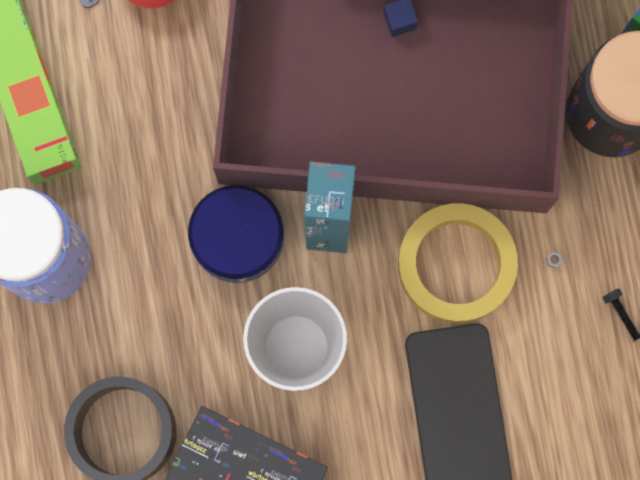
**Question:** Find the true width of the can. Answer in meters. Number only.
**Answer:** 0.08

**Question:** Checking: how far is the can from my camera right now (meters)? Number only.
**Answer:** 1.38

